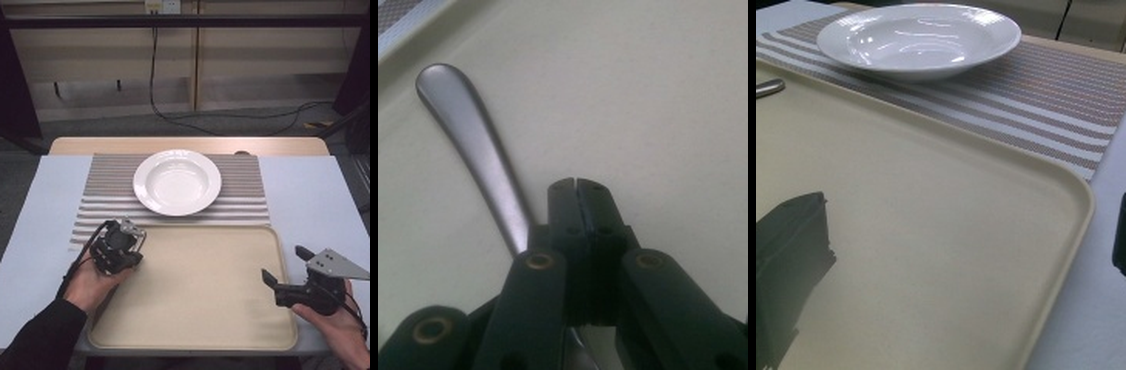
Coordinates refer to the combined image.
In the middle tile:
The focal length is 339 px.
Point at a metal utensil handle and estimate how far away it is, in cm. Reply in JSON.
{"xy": [470, 133], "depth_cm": 11.9}
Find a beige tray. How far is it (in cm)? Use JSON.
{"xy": [719, 117], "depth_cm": 12.3}
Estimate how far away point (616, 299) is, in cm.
7.5
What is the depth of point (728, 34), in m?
0.131
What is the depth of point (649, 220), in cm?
11.4
